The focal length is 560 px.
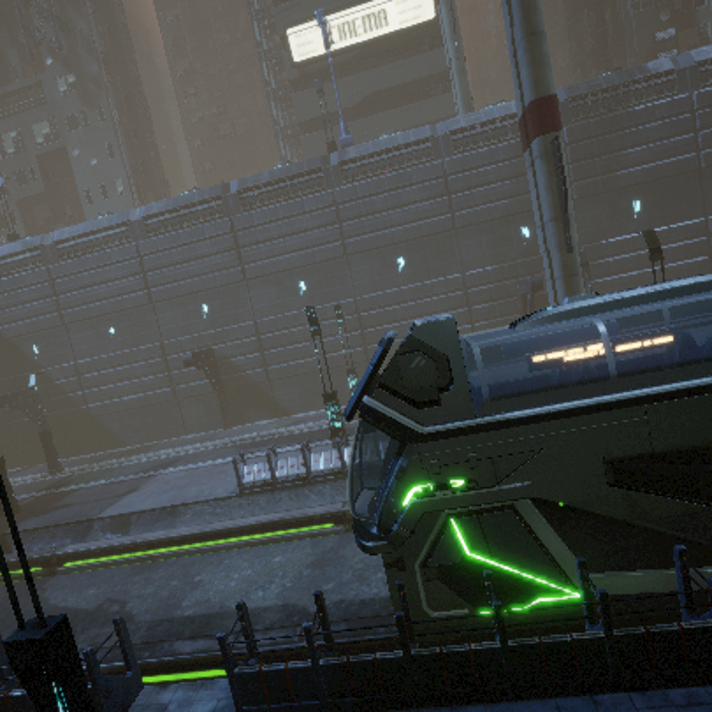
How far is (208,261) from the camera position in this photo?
32.7 m

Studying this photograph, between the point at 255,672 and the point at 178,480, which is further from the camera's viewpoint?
the point at 178,480

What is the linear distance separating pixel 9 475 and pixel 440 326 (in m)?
34.2

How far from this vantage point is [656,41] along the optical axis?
39.9 metres

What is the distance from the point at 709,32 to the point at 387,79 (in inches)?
837

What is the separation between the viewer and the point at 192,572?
15334 mm

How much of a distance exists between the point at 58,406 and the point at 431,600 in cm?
3268

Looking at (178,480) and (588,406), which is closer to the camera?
(588,406)

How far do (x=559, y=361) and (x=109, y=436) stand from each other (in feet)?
107

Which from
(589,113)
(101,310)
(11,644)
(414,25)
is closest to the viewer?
(11,644)

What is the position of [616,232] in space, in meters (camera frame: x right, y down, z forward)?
(13.32, -6.19, 30.83)

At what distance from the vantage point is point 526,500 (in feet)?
27.5

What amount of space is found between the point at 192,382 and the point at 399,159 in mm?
17431

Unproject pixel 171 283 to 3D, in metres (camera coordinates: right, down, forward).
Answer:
(-11.07, -4.18, 33.22)

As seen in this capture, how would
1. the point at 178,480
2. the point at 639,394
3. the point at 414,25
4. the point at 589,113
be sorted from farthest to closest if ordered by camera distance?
the point at 414,25
the point at 589,113
the point at 178,480
the point at 639,394

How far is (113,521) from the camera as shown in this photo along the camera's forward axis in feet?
62.2

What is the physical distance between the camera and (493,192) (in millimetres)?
30979

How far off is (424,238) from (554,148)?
1371 centimetres

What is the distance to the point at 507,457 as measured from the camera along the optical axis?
8003 millimetres

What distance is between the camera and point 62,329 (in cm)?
3414

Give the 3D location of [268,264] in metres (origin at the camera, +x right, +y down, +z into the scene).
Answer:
(-5.12, -5.10, 32.40)

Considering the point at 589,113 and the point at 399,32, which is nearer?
the point at 589,113

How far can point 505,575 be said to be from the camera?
850 cm
